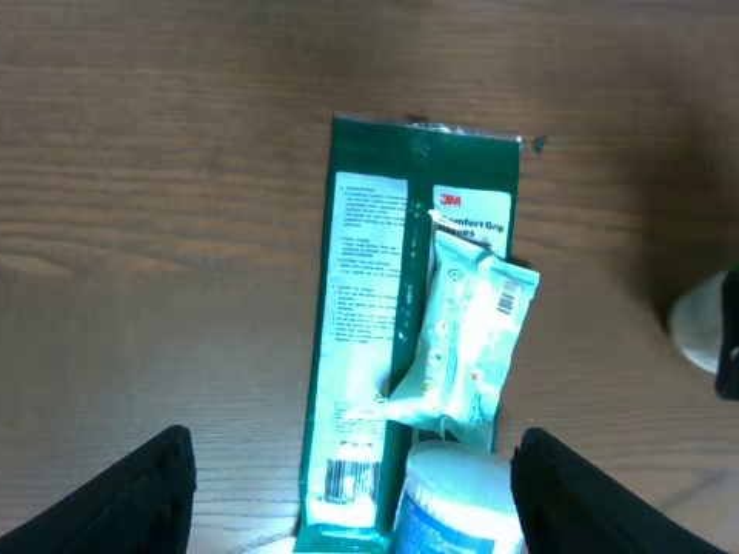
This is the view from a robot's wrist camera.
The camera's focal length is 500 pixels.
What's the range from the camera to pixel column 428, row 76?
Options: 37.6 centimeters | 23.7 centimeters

37.6 centimeters

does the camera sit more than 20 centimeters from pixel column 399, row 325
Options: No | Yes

Yes

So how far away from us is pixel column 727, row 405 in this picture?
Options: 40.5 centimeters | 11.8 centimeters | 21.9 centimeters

40.5 centimeters

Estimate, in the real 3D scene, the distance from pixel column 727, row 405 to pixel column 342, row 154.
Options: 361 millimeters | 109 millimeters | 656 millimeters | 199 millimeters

361 millimeters

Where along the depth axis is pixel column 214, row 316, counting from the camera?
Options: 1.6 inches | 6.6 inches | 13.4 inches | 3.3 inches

13.4 inches

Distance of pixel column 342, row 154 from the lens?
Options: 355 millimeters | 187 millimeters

355 millimeters

